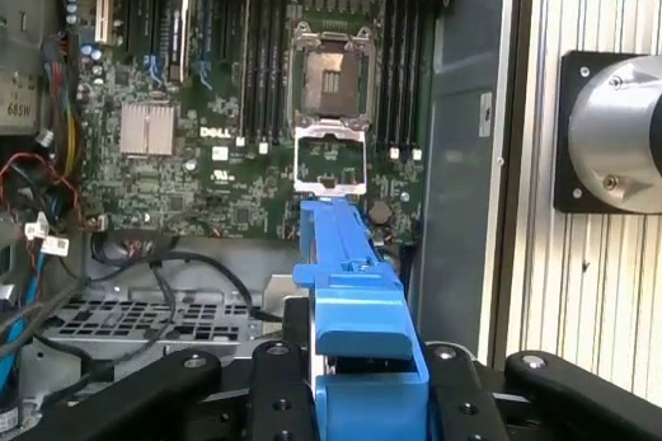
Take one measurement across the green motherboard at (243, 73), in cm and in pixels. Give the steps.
Real span ≈ 31.1 cm
Edges: (80, 70), (428, 78)
Span in pixels = √((428 - 80)² + (78 - 70)²) = 348 px
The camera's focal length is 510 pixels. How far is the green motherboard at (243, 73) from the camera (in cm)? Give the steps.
Depth = focal length × real span / span in pixels = 510 × 31.1 / 348 = 45.6 cm
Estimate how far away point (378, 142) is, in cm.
46.1
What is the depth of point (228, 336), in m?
0.389
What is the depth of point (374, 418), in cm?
9.8
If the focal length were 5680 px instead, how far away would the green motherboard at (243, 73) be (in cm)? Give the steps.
Depth = focal length × real span / span in pixels = 5680 × 31.1 / 348 = 507.6 cm
